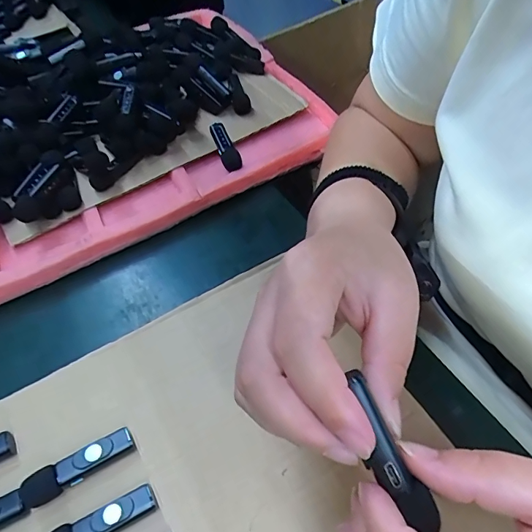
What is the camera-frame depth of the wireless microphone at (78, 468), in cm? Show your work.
Edges: (21, 500), (131, 434)
True size parallel to the image plane ≈ 7.8 cm
Size in the image = √((131 - 21)² + (500 - 434)²) = 128 px
Focal length ≈ 430 px
Depth = focal length · true size / size in the image = 430 · 7.8 / 128 = 26.2 cm
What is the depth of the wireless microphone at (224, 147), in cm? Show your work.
Edges: (213, 123), (237, 170)
True size parallel to the image plane ≈ 5.5 cm
Size in the image = √((237 - 213)² + (170 - 123)²) = 53 px
Depth = focal length · true size / size in the image = 430 · 5.5 / 53 = 44.6 cm
